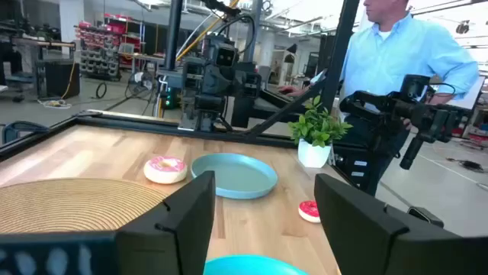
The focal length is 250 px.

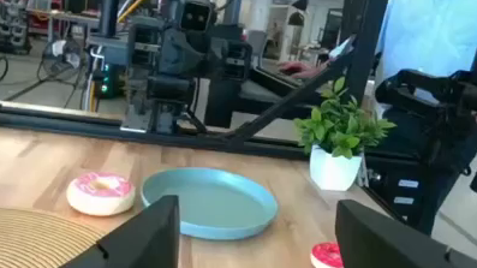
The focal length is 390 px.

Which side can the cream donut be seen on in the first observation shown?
Left.
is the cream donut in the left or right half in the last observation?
Left.
